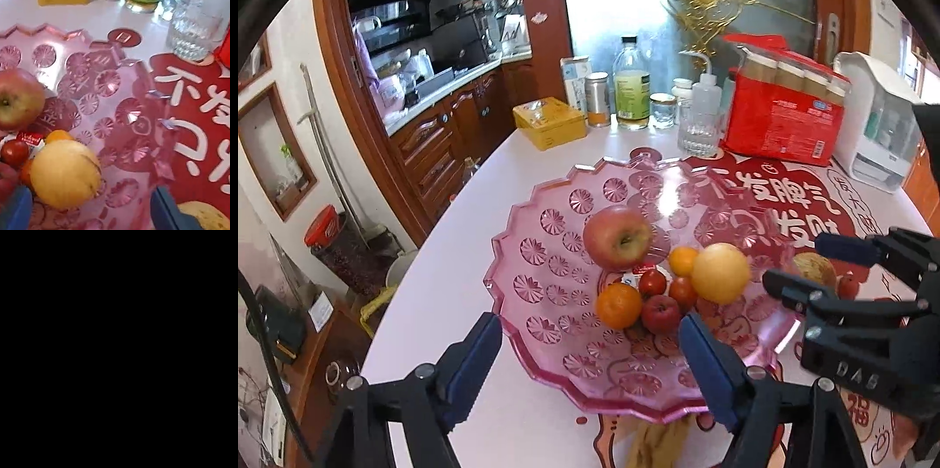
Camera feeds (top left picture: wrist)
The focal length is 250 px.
Measured across, the large round yellow pear seen at 66,174 comes to 5.4 cm.
Between the large round yellow pear seen at 66,174 and the red-yellow apple seen at 11,100, the one lying at greater depth is the red-yellow apple.
